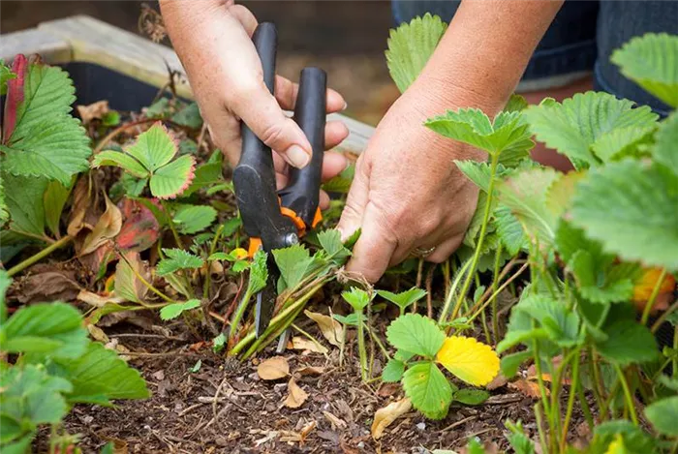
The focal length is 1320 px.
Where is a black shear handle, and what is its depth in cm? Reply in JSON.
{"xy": [314, 134], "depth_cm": 88.0}
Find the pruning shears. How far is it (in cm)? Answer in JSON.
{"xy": [259, 176], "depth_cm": 80.1}
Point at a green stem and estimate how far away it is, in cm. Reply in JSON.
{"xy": [479, 238], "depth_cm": 76.6}
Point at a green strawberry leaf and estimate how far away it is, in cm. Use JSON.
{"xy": [584, 124], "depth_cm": 68.1}
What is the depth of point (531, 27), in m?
0.789
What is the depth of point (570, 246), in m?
0.604
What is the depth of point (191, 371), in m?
0.806
